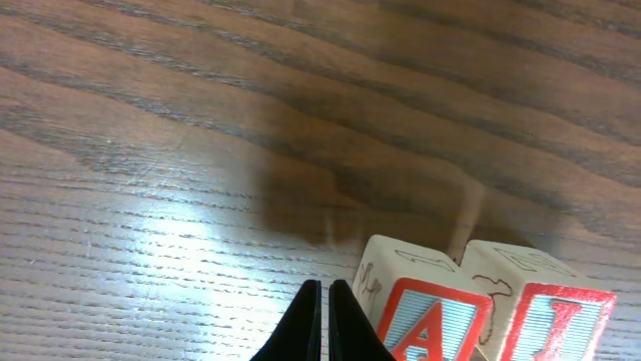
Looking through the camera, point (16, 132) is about 9.6 cm away.
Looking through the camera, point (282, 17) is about 9.6 cm away.
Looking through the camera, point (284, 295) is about 11.5 cm away.
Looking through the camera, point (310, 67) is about 10.0 cm away.
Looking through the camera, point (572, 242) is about 12.2 cm away.
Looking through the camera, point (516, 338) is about 8.9 cm away.
